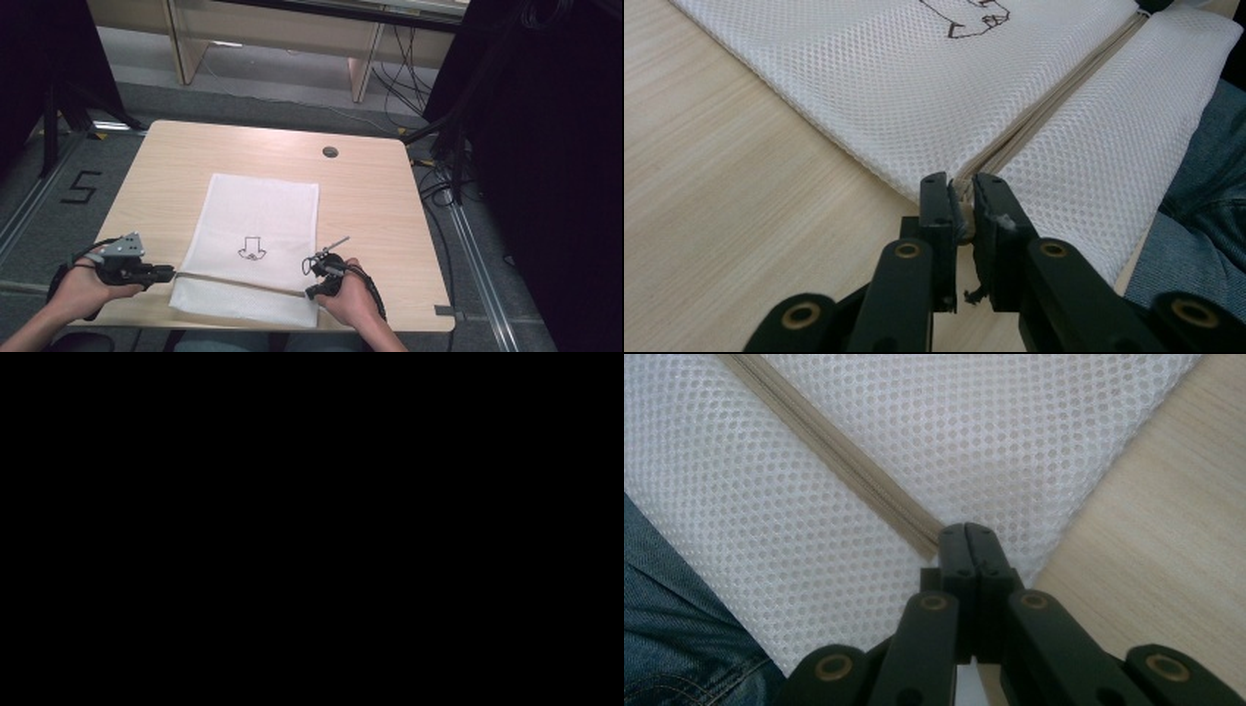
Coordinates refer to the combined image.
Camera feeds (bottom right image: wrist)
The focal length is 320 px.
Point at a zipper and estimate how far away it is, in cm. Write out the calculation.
Location: (844, 464)
Endpoints: (821, 458), (843, 435)
Size in pixels = √((843 - 821)² + (458 - 435)²) = 32 px
Physical size ≈ 1.0 cm
Distance from the camera = focal length · physical size / size in pixels = 320 · 1.0 / 32 = 10.0 cm
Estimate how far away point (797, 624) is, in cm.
9.8
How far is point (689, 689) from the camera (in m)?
0.184
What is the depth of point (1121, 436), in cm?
9.9
